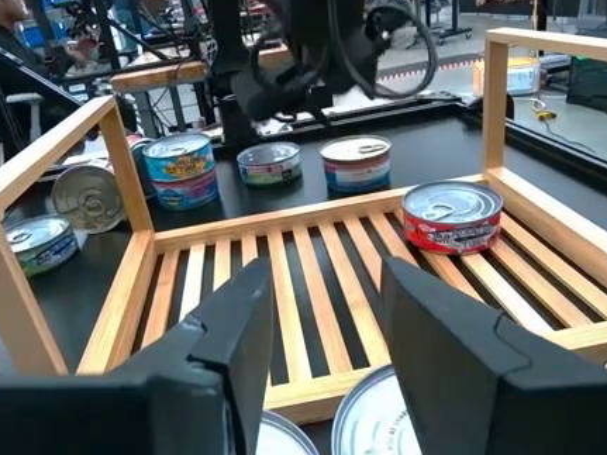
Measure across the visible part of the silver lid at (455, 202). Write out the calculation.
Real size ≈ 8.5 cm
Edge pixels: (403, 202), (502, 202)
Size in pixels = 502 - 403 = 99 px
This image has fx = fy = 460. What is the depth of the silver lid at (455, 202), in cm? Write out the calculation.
Distance from the camera = focal length * real size / size in pixels = 460 * 8.5 / 99 = 39.5 cm
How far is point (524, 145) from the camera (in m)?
0.60
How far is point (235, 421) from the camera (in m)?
0.07
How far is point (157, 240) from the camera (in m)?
0.48
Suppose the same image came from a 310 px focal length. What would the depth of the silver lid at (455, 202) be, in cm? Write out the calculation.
Distance from the camera = focal length * real size / size in pixels = 310 * 8.5 / 99 = 26.6 cm
